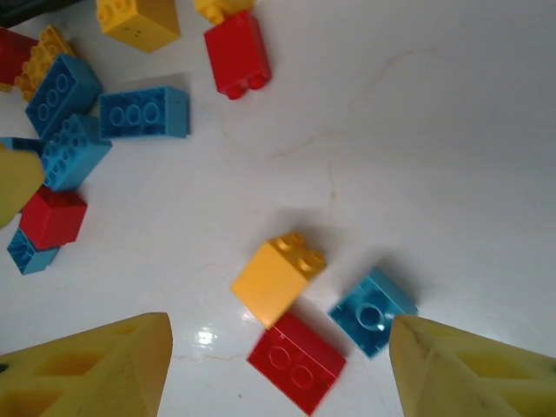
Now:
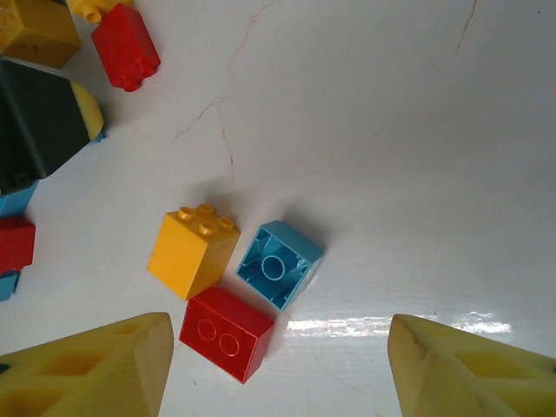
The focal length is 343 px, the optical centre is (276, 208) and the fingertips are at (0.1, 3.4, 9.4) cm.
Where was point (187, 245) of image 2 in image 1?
[283, 276]
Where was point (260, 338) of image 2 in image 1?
[339, 379]
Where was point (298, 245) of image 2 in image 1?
[401, 302]
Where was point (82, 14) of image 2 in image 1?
[205, 14]
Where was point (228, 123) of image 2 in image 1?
[338, 158]
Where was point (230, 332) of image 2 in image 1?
[305, 365]
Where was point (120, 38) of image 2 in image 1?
[238, 46]
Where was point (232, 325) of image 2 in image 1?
[310, 359]
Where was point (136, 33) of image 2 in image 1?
[257, 44]
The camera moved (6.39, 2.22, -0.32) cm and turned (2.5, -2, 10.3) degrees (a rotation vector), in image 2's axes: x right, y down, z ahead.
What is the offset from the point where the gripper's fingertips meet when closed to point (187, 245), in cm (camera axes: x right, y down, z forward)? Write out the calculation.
In image 1: (283, 276)
Lens distortion: small
With the camera's turn undone = (283, 276) rotated by (-2.5, 2, -10.3) degrees = (309, 288)
Shift in x = 309 - 187 = 122 px
Pixels from centre = 309 - 276 = 33 px
Depth = (focal length * move right - pixels from centre * move ahead) / shift = (343 * 6.39 - 33 * (-0.32)) / 122 = (2191.77 - (-10.56)) / 122 = 2202.33 / 122 = 18.1 cm
Right of the camera = (x - centre x) * depth / focal length = (187 - 276) * 18.1 / 343 = -4.7 cm
Down from the camera = (y - centre y) * depth / focal length = (245 - 208) * 18.1 / 343 = 2.0 cm
Offset = (right, down, depth) - fingertips = (-4.7, 2.0, 18.1) - (0.1, 3.4, 9.4) = (-4.8, -1.4, 8.7) cm
Between the fingers? no
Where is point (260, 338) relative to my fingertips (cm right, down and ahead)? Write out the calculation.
In image 1: (339, 379)
Lens distortion: small
With the camera's turn undone = (339, 379) rotated by (-2.5, 2, -10.3) degrees = (385, 384)
Shift in x = 385 - 260 = 125 px
Pixels from centre = 385 - 276 = 109 px
Depth = (focal length * move right - pixels from centre * move ahead) / shift = (343 * 6.39 - 109 * (-0.32)) / 125 = (2191.77 - (-34.88)) / 125 = 2226.65 / 125 = 17.8 cm
Right of the camera = (x - centre x) * depth / focal length = (260 - 276) * 17.8 / 343 = -0.8 cm
Down from the camera = (y - centre y) * depth / focal length = (338 - 208) * 17.8 / 343 = 6.7 cm
Offset = (right, down, depth) - fingertips = (-0.8, 6.7, 17.8) - (0.1, 3.4, 9.4) = (-0.9, 3.3, 8.4) cm
Between the fingers? no
